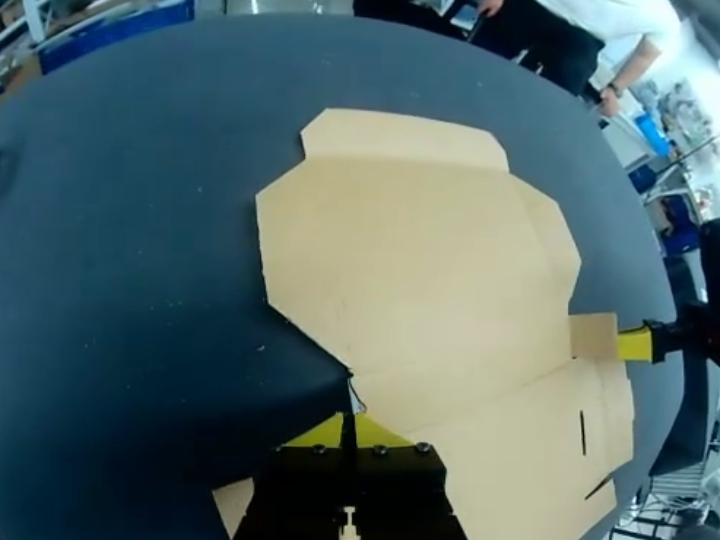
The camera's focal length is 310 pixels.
**Question:** In the actual world, the surface at x=504, y=345 is how far from the surface at x=403, y=161 (inches)?
**Answer:** 5.9

**Question:** In the actual world, the surface at x=164, y=148 is how far from the surface at x=114, y=387 (inches)?
**Answer:** 6.2

**Question:** In the actual world, the surface at x=446, y=94 is how far from the surface at x=266, y=232 (inches)?
**Answer:** 9.7

**Question:** Is the surface at x=266, y=232 less than 12 inches out from the lens? Reply YES or NO.
**Answer:** YES.

**Question:** For this image, is the camera closer to the surface at x=446, y=94 or not, when compared with the surface at x=164, y=148? Reply YES or NO.
**Answer:** NO.

**Question:** What depth does the camera see the surface at x=504, y=345 at (inches)?
**Answer:** 7.5

**Question:** Is the surface at x=403, y=161 farther from the camera than the surface at x=117, y=254, or is it the other way around?
**Answer:** surface at x=403, y=161

